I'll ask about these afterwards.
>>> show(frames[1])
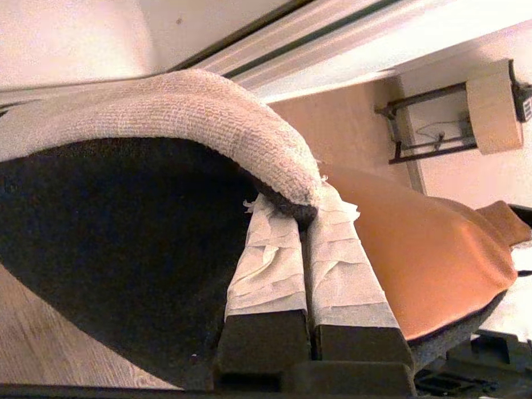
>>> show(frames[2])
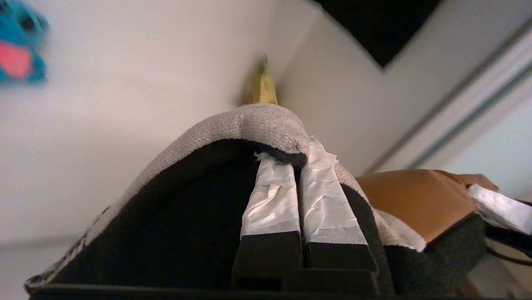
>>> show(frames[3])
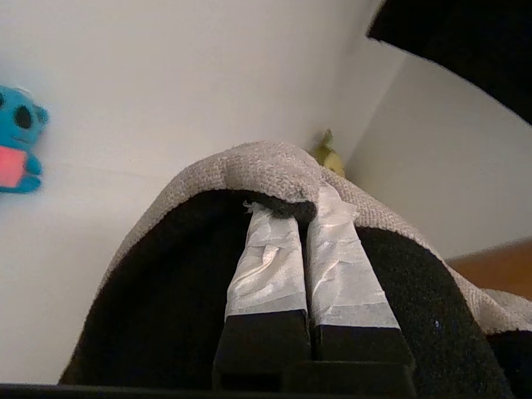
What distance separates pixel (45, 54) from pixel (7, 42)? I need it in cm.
4.9 centimetres.
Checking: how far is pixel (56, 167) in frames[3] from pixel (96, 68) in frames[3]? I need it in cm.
20.0 centimetres.
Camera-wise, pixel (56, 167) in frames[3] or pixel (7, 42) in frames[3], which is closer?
Pixel (7, 42) in frames[3].
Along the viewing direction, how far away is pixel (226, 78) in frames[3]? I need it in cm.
65.7 centimetres.
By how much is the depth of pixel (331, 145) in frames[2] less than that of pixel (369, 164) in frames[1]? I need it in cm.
103.5 centimetres.
